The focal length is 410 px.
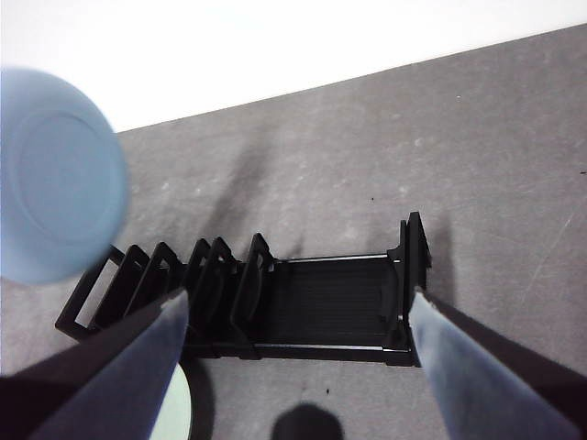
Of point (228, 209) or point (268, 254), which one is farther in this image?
point (228, 209)

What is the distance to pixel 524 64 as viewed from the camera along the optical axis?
57.6 cm

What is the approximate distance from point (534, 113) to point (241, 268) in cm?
40.6

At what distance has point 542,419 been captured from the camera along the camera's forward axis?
73 millimetres

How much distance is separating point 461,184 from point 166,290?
1.216 ft

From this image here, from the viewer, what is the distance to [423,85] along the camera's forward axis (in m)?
0.629

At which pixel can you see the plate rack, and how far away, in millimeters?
(321, 302), 446 millimeters

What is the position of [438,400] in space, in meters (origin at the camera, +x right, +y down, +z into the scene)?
(0.037, 0.049, 0.112)

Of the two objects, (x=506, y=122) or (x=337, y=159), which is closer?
(x=506, y=122)

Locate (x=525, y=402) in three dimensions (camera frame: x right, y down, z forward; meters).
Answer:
(0.042, 0.035, 0.078)

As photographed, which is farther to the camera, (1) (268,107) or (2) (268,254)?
(1) (268,107)

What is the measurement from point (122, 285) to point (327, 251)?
0.786ft

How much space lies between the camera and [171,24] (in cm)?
69.3

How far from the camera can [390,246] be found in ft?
1.534

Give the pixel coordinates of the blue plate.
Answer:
(54, 174)

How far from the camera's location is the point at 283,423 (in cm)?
38.4

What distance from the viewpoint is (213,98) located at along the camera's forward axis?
0.796m

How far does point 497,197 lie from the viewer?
17.93 inches

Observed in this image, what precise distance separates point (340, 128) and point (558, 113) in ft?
0.928
